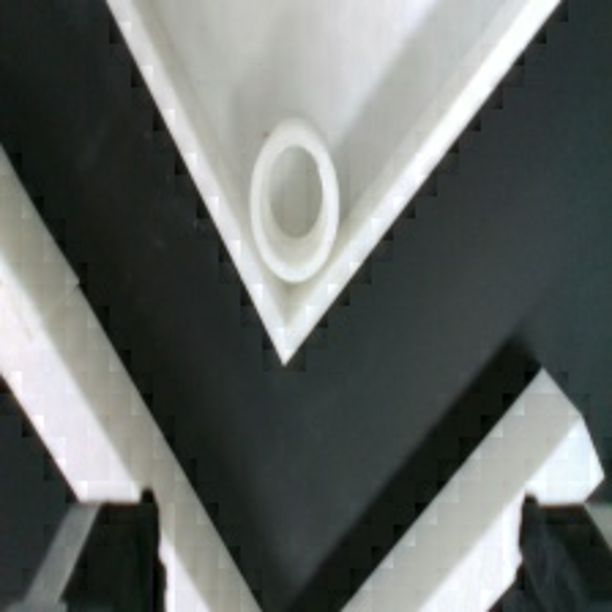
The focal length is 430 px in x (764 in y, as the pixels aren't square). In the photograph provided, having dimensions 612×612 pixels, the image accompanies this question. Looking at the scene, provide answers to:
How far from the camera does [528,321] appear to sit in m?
0.198

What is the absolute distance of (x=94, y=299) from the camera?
0.616 ft

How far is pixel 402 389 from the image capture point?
7.90 inches

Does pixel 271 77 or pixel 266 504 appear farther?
pixel 266 504

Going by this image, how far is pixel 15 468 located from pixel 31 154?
84 millimetres

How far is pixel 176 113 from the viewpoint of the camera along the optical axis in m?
0.150

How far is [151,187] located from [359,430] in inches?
4.35

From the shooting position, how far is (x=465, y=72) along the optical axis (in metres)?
0.162

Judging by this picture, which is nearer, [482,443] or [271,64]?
[271,64]

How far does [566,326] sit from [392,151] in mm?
95

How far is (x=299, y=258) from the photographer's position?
0.168m

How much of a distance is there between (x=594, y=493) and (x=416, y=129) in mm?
140

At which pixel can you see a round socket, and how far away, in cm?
(293, 206), 18.3 cm

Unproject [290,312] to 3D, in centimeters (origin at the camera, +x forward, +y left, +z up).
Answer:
(16.8, 0.8, -0.3)

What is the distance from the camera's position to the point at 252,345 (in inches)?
7.63

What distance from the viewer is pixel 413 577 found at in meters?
0.193

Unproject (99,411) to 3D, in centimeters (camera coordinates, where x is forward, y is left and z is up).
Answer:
(17.3, 8.4, -2.5)
